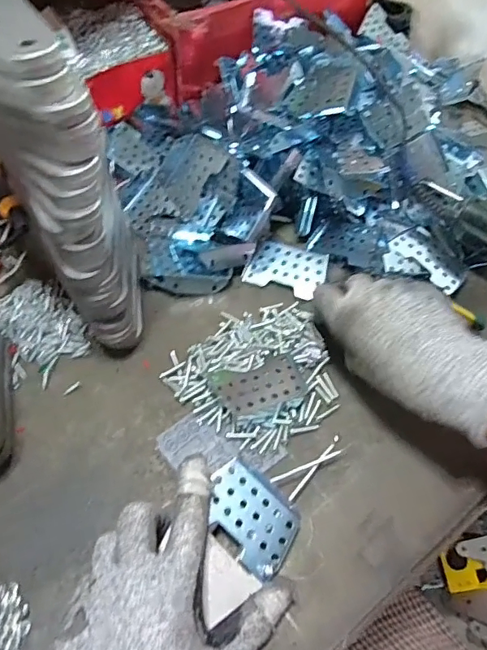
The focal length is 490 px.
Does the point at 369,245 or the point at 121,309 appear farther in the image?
the point at 369,245

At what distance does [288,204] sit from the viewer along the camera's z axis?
480 millimetres

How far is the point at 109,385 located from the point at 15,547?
0.12 meters

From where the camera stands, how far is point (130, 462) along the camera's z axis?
0.35 metres

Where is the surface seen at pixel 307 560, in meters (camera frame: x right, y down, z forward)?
(0.041, 0.152, 0.316)

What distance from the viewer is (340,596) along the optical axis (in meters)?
0.30

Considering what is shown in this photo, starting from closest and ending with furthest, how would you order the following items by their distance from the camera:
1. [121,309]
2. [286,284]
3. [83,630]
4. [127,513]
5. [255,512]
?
[83,630] < [127,513] < [255,512] < [121,309] < [286,284]

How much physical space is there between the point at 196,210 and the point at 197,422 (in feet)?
0.66

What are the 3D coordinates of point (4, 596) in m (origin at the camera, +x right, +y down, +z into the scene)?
(-0.145, 0.164, 0.296)

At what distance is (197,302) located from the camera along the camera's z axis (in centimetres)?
43.2

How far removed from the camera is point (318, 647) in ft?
0.94

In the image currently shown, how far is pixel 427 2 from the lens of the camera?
644 mm

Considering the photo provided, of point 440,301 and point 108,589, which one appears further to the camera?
point 440,301

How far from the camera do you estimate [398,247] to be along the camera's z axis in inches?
17.63

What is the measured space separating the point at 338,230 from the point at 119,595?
0.35m

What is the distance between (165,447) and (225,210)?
226 millimetres

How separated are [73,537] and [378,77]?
1.572 ft

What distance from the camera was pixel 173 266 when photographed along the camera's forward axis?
435 millimetres

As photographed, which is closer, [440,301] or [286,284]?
[440,301]

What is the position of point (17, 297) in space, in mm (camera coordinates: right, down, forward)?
(-194, -23, 419)

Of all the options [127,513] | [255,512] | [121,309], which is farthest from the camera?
[121,309]

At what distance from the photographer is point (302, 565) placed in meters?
0.31

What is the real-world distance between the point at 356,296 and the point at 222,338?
0.12 metres
